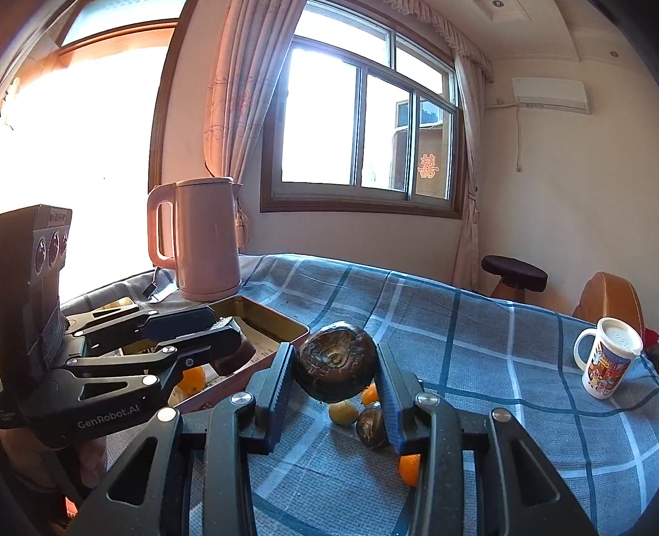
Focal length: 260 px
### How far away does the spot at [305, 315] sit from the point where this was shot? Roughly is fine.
About 0.41m

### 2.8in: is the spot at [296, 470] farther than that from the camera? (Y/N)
Y

